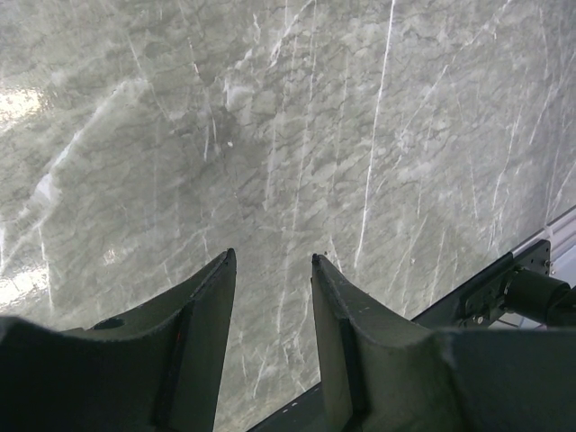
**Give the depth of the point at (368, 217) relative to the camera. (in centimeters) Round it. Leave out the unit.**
35

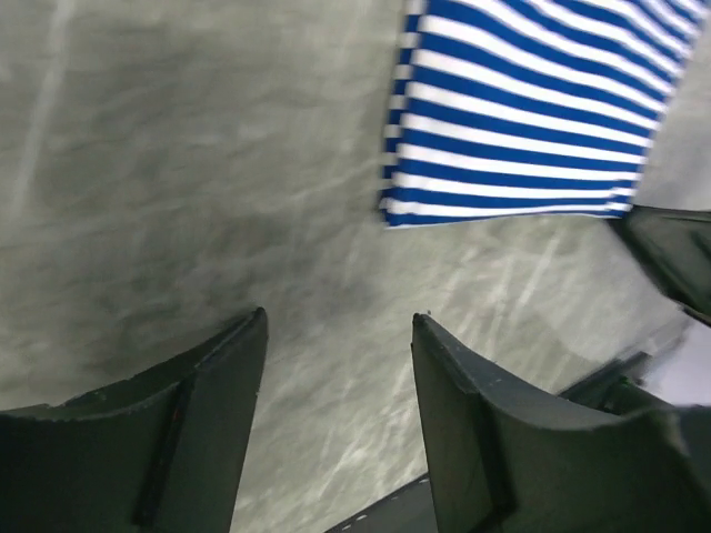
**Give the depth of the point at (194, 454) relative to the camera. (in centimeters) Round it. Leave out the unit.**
9

